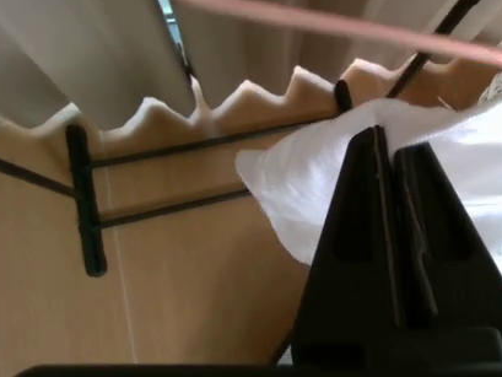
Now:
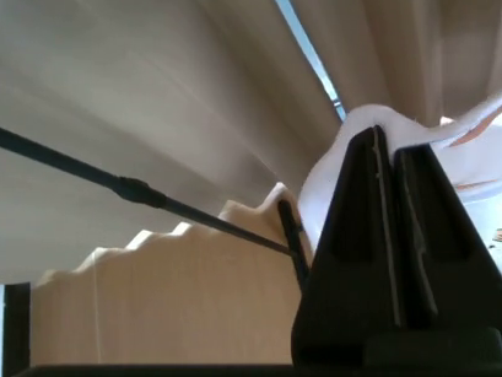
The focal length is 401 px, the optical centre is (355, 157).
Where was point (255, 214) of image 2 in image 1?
[30, 138]
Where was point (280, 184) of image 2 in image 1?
[73, 106]
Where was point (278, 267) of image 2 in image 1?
[53, 211]
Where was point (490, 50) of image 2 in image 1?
[364, 0]
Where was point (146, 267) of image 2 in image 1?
out of view
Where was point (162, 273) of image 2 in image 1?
out of view
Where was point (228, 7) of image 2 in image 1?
out of view
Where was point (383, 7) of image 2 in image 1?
out of view
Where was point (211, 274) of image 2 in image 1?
out of view
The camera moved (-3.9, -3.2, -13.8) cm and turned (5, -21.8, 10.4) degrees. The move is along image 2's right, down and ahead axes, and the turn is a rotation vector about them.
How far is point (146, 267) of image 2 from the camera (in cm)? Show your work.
Match in image 1: out of view, so can't triangulate
Estimated depth ≈ 143.5 cm
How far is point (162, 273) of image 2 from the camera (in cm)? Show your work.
Match in image 1: out of view, so can't triangulate
Estimated depth ≈ 141.0 cm
